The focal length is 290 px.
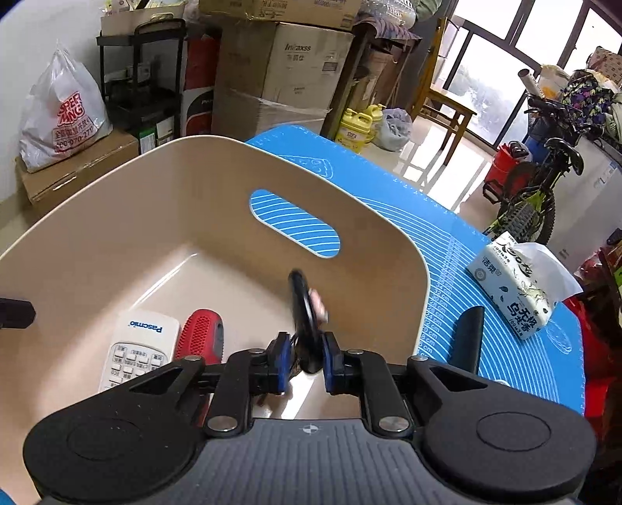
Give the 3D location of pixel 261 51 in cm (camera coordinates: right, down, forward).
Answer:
(-14.0, -62.6, 63.7)

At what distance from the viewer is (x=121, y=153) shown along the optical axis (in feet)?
2.287

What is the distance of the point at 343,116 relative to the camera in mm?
1211

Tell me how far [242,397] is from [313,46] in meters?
0.971

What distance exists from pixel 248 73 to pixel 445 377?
3.018 feet

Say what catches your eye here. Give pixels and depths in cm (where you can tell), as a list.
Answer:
- fob (304, 307)
- remote (136, 350): 18.0 cm
- tissue pack (512, 288): 29.9 cm
- tub (156, 194): 19.1 cm

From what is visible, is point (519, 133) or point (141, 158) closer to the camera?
point (141, 158)

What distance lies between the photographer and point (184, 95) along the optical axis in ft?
2.608

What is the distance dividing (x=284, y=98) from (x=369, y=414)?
949mm

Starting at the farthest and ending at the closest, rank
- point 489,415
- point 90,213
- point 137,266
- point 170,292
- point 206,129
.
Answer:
point 206,129 > point 170,292 > point 137,266 > point 90,213 > point 489,415

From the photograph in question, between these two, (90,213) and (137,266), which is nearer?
(90,213)

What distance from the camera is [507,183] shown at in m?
1.283

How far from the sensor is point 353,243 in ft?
0.654

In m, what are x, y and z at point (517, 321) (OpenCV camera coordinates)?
(0.267, 0.063, 0.302)

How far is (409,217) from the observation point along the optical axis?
1.285 feet

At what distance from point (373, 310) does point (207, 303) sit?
13.9 cm

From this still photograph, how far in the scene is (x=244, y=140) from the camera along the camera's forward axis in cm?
88.9

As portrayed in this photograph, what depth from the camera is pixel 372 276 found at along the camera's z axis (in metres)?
0.199
